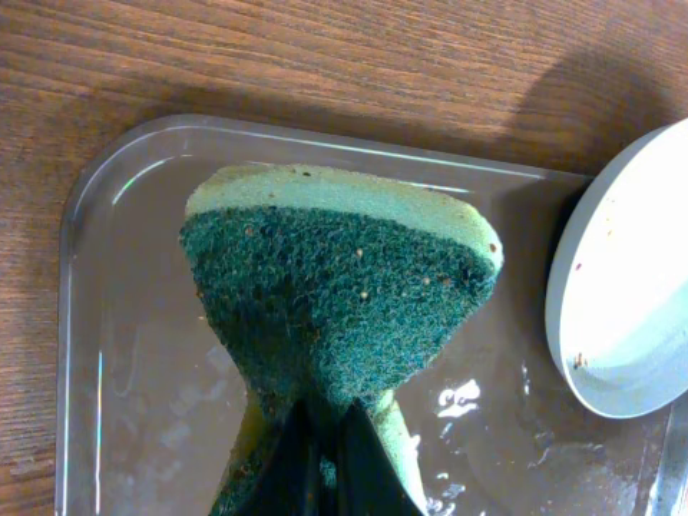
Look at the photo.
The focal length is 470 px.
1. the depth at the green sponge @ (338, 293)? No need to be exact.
Seen from the camera, the green sponge @ (338, 293) lies at a depth of 8 cm.
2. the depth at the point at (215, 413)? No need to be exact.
Seen from the camera, the point at (215, 413) lies at a depth of 20 cm.
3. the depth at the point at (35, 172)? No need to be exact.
Seen from the camera, the point at (35, 172) lies at a depth of 16 cm.
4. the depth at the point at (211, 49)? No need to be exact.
Seen from the camera, the point at (211, 49) lies at a depth of 18 cm.
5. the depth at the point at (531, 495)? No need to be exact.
Seen from the camera, the point at (531, 495) lies at a depth of 30 cm.
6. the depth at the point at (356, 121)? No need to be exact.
Seen from the camera, the point at (356, 121) lies at a depth of 21 cm.
